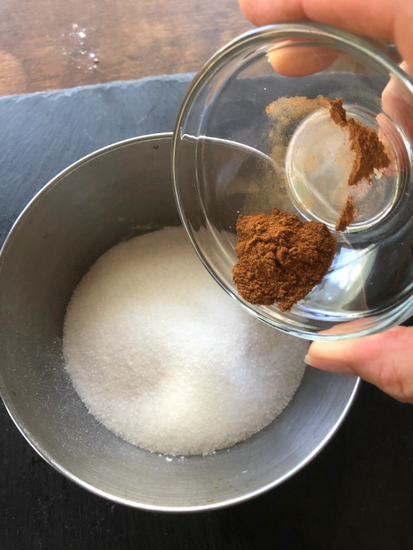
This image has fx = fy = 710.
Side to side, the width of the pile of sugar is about 9.9 centimeters.
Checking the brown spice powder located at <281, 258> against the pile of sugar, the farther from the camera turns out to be the pile of sugar.
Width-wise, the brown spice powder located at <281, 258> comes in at 3.2 centimeters.
